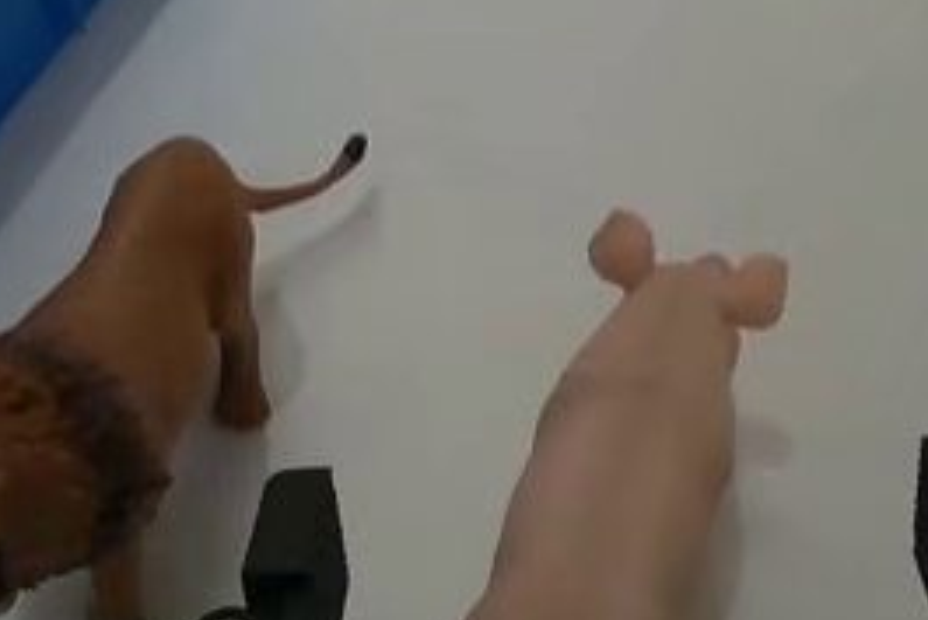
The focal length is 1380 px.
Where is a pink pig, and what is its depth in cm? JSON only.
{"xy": [646, 408], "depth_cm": 20.5}
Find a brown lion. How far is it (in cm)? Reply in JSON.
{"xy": [71, 408], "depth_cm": 16.8}
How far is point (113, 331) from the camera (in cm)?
18.6
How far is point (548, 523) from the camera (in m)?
0.187
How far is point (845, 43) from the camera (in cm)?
30.8
